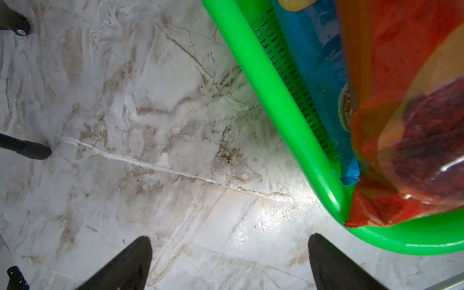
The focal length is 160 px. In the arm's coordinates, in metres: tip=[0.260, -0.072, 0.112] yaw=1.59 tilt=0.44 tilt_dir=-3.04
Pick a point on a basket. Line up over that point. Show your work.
Basket: at (263, 68)
Where the gripper would land: (233, 191)
Gap right in the picture ≈ 0.020 m
Gap up in the picture ≈ 0.093 m
Picture right, in the arm's axes = (cos(yaw), sin(yaw)) = (cos(1.59), sin(1.59)) = (-0.019, 1.000)
Picture up, in the arm's axes = (-sin(yaw), cos(yaw)) = (-1.000, -0.019)
Move = gap right × picture right + gap up × picture up = 0.020 × (-0.019, 1.000) + 0.093 × (-1.000, -0.019) = (-0.093, 0.018) m
Target = tip + move = (0.260, -0.072) + (-0.093, 0.018) = (0.167, -0.054) m
Length of the move = √((-0.093)² + 0.018²) = 0.095 m
Already lined up (within 0.02 m)? 0.095 ≥ 0.02, so no
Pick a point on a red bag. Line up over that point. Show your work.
Red bag: at (403, 38)
Where the gripper would land: (233, 191)
Gap right in the picture ≈ 0.070 m
Gap up in the picture ≈ 0.092 m
Picture right, in the arm's axes = (cos(yaw), sin(yaw)) = (cos(1.59), sin(1.59)) = (-0.019, 1.000)
Picture up, in the arm's axes = (-sin(yaw), cos(yaw)) = (-1.000, -0.019)
Move = gap right × picture right + gap up × picture up = 0.070 × (-0.019, 1.000) + 0.092 × (-1.000, -0.019) = (-0.093, 0.068) m
Target = tip + move = (0.260, -0.072) + (-0.093, 0.068) = (0.167, -0.004) m
Length of the move = √((-0.093)² + 0.068²) = 0.115 m
Already lined up (within 0.02 m)? 0.115 ≥ 0.02, so no
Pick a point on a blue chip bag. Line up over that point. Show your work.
Blue chip bag: at (310, 26)
Where the gripper would land: (233, 191)
Gap right in the picture ≈ 0.059 m
Gap up in the picture ≈ 0.133 m
Picture right, in the arm's axes = (cos(yaw), sin(yaw)) = (cos(1.59), sin(1.59)) = (-0.019, 1.000)
Picture up, in the arm's axes = (-sin(yaw), cos(yaw)) = (-1.000, -0.019)
Move = gap right × picture right + gap up × picture up = 0.059 × (-0.019, 1.000) + 0.133 × (-1.000, -0.019) = (-0.134, 0.056) m
Target = tip + move = (0.260, -0.072) + (-0.134, 0.056) = (0.126, -0.016) m
Length of the move = √((-0.134)² + 0.056²) = 0.145 m
Already lined up (within 0.02 m)? 0.145 ≥ 0.02, so no
